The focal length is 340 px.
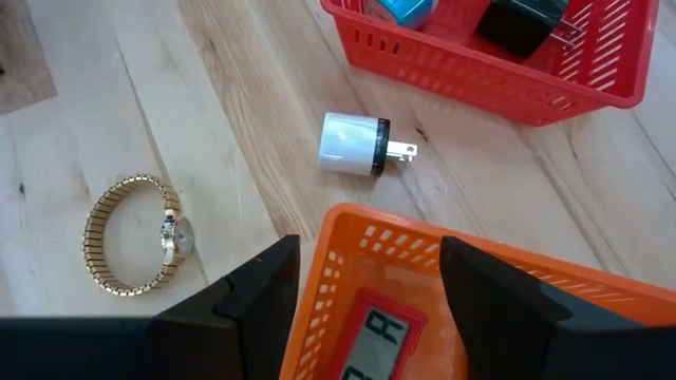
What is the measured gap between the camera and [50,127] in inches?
7.95

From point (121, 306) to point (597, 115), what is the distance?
0.980 ft

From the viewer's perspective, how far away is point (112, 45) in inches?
8.48

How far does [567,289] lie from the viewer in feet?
0.486

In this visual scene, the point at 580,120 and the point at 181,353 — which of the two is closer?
the point at 181,353

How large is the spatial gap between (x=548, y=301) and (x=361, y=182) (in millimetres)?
139

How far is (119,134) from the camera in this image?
20.2 cm

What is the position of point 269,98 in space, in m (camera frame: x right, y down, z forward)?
(-0.041, -0.057, 0.209)

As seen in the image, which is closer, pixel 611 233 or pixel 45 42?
pixel 611 233

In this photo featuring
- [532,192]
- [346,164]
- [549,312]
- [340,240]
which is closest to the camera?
[549,312]

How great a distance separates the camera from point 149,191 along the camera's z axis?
0.194 meters

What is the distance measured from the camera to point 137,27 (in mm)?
219

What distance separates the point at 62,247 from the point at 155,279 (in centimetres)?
6.3

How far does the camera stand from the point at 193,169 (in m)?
0.198

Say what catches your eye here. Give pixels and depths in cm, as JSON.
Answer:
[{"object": "gold watch", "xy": [132, 232], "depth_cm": 18.9}, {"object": "orange basket", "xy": [417, 270], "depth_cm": 18.4}, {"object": "white plug", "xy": [354, 143], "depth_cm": 17.3}]

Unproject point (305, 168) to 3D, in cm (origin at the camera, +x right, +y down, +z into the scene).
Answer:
(-1.8, -1.3, 20.0)

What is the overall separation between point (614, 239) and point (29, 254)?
32.6 centimetres

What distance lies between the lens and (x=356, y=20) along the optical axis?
0.518 feet
